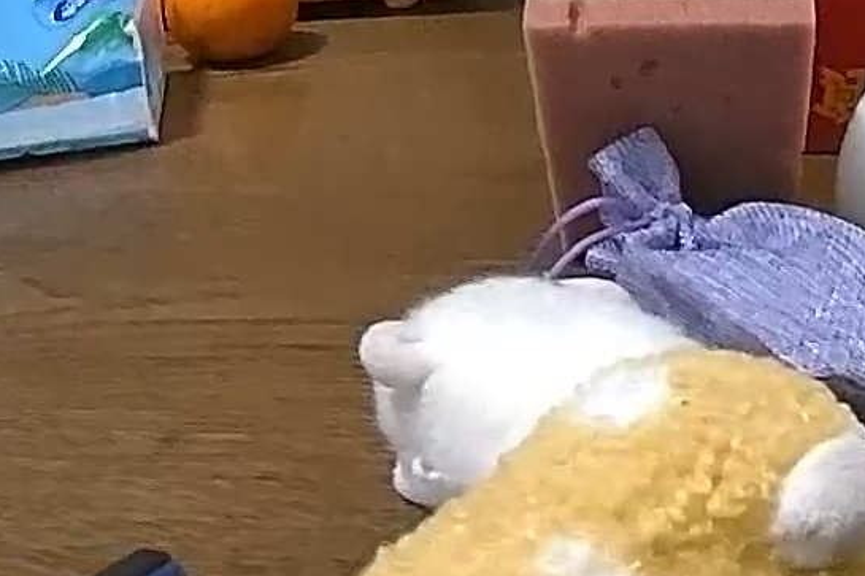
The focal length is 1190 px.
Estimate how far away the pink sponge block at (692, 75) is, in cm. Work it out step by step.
Physical size: about 6.8 cm
Edges: (530, 75), (811, 75)
Size in the image = 811 - 530 = 281 px
Depth = focal length * physical size / size in the image = 1190 * 6.8 / 281 = 28.8 cm
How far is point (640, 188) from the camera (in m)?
0.29
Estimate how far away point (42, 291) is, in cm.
34.3
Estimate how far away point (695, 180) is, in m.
0.31
